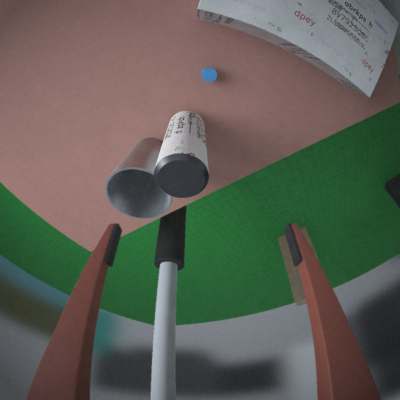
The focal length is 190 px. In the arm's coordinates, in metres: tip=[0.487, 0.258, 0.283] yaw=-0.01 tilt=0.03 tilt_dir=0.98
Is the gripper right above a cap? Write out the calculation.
Cap: at (208, 74)
Going straight down, the gripper lands at: (199, 106)
Offset right in the image ≈ 0.012 m
Offset up in the image ≈ 0.049 m
Image right, in the arm's axes = (cos(yaw), sin(yaw)) = (cos(-0.01), sin(-0.01)) = (1.000, -0.010)
Image up, in the arm's axes = (-sin(yaw), cos(yaw)) = (0.010, 1.000)
Move = offset right × image right + offset up × image up = 0.012 × (1.000, -0.010) + 0.049 × (0.010, 1.000) = (0.012, 0.049) m
New position = tip + move = (0.487, 0.258) + (0.012, 0.049) = (0.499, 0.307) m
Distance to move = √(0.012² + 0.049²) = 0.050 m
Lined up (within 0.02 m)? 0.050 ≥ 0.02, so no
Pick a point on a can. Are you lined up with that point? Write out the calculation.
Can: at (183, 157)
Going straight down, the gripper lands at: (199, 106)
Offset right in the image ≈ -0.016 m
Offset up in the image ≈ -0.008 m
Image right, in the arm's axes = (cos(yaw), sin(yaw)) = (cos(-0.01), sin(-0.01)) = (1.000, -0.010)
Image up, in the arm's axes = (-sin(yaw), cos(yaw)) = (0.010, 1.000)
Move = offset right × image right + offset up × image up = -0.016 × (1.000, -0.010) + (-0.008) × (0.010, 1.000) = (-0.016, -0.008) m
New position = tip + move = (0.487, 0.258) + (-0.016, -0.008) = (0.471, 0.250) m
Distance to move = √((-0.016)² + (-0.008)²) = 0.018 m
Lined up (within 0.02 m)? 0.018 < 0.02, so yes
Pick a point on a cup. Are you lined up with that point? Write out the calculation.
Cup: at (138, 184)
Going straight down, the gripper lands at: (199, 106)
Offset right in the image ≈ -0.096 m
Offset up in the image ≈ -0.108 m
Image right, in the arm's axes = (cos(yaw), sin(yaw)) = (cos(-0.01), sin(-0.01)) = (1.000, -0.010)
Image up, in the arm's axes = (-sin(yaw), cos(yaw)) = (0.010, 1.000)
Move = offset right × image right + offset up × image up = -0.096 × (1.000, -0.010) + (-0.108) × (0.010, 1.000) = (-0.097, -0.107) m
New position = tip + move = (0.487, 0.258) + (-0.097, -0.107) = (0.390, 0.151) m
Distance to move = √((-0.097)² + (-0.107)²) = 0.144 m
Lined up (within 0.02 m)? 0.144 ≥ 0.02, so no
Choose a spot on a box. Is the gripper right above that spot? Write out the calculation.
Box: at (317, 33)
Going straight down, the gripper lands at: (199, 106)
Offset right in the image ≈ 0.125 m
Offset up in the image ≈ 0.123 m
Image right, in the arm's axes = (cos(yaw), sin(yaw)) = (cos(-0.01), sin(-0.01)) = (1.000, -0.010)
Image up, in the arm's axes = (-sin(yaw), cos(yaw)) = (0.010, 1.000)
Move = offset right × image right + offset up × image up = 0.125 × (1.000, -0.010) + 0.123 × (0.010, 1.000) = (0.126, 0.122) m
New position = tip + move = (0.487, 0.258) + (0.126, 0.122) = (0.613, 0.380) m
Distance to move = √(0.126² + 0.122²) = 0.175 m
Lined up (within 0.02 m)? 0.175 ≥ 0.02, so no
